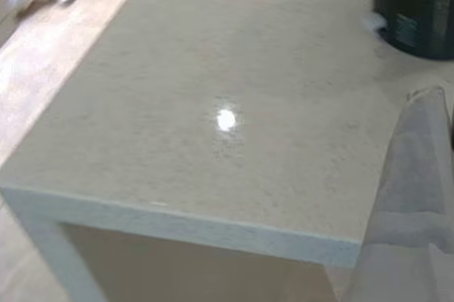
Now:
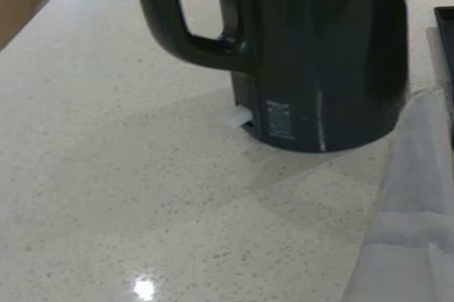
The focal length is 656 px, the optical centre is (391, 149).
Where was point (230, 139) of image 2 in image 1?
[364, 36]
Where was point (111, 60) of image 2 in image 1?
out of view
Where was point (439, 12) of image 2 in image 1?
out of view
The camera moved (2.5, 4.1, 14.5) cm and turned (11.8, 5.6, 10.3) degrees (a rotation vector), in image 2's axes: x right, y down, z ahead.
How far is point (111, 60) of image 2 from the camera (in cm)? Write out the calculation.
In image 1: out of view, so can't triangulate
Depth by eye ≈ 60.1 cm
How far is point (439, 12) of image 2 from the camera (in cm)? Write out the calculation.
In image 1: out of view, so can't triangulate
Depth by eye ≈ 64.0 cm
